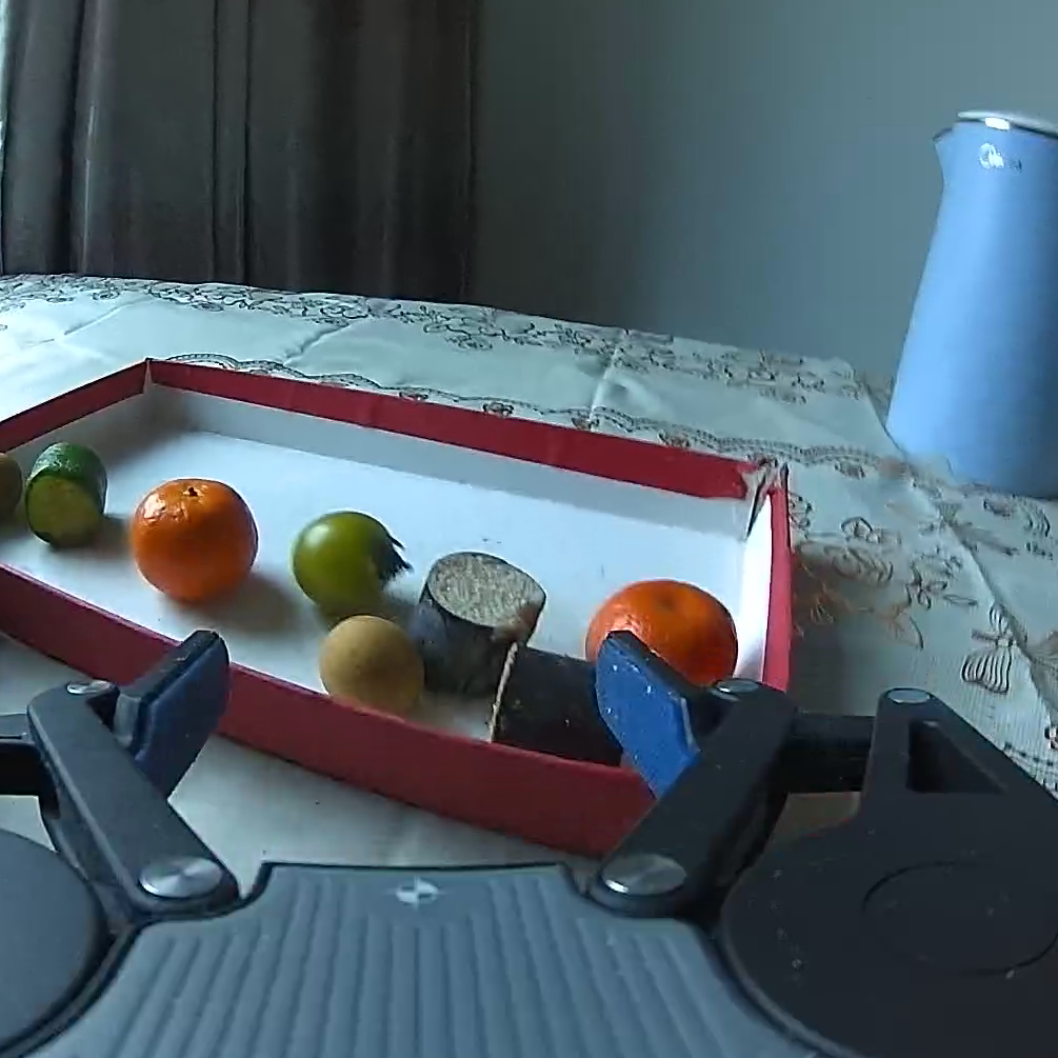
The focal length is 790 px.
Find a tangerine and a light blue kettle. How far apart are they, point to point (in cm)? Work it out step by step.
Tangerine: at (190, 527), depth: about 24.8 cm
Light blue kettle: at (1002, 390), depth: about 37.7 cm
Gap across the image: about 43.1 cm
Depth gap = 37.7 - 24.8 = 12.9 cm
Total distance = sqrt(gap across the image^2 + depth gap^2) = sqrt(43.1^2 + 12.9^2) = 45.0 cm
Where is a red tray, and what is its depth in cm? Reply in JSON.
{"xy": [576, 807], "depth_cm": 16.2}
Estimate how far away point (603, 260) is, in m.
1.257
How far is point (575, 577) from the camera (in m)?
0.288
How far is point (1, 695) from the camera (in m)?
0.207
